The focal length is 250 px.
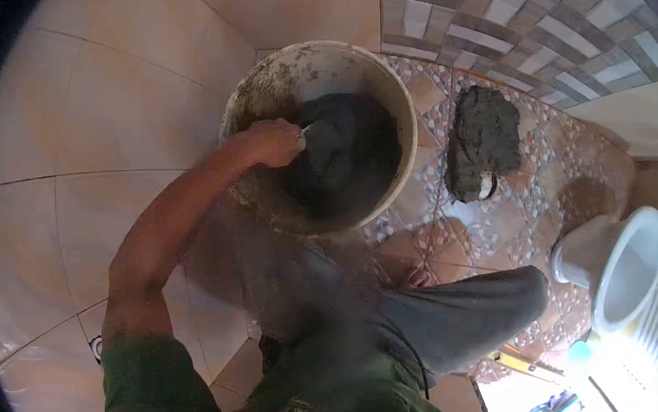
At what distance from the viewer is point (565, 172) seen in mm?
512

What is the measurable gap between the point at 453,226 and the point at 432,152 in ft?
0.670

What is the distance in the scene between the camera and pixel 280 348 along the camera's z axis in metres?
0.406

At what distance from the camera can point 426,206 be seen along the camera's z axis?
625 millimetres

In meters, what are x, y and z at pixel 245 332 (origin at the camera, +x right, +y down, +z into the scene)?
(-0.293, 0.420, 0.753)

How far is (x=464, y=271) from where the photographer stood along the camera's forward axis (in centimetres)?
60.7

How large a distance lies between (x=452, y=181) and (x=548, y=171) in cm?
32.8

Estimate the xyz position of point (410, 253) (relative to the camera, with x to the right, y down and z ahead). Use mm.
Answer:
(216, 126, 639)

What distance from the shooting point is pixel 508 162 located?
543 mm

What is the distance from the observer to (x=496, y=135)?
0.530 meters

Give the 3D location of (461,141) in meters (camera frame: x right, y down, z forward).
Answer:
(0.322, -0.165, 0.549)

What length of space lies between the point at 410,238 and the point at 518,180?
355 mm

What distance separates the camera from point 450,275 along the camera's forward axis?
616 millimetres

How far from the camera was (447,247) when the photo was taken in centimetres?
61.8

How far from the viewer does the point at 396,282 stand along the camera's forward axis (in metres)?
0.651

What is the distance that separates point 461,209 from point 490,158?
0.158 m
